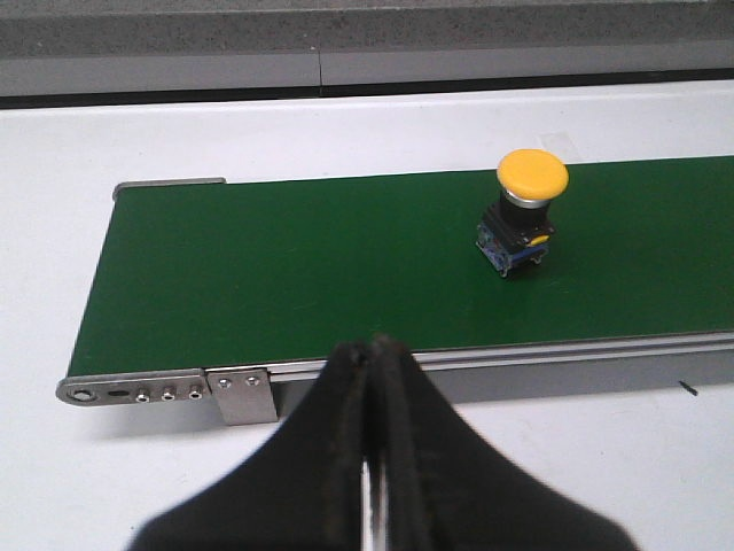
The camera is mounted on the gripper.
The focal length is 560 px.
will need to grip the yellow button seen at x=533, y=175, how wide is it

About 3.8 cm.

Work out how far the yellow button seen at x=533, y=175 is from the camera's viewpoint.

About 32.0 cm.

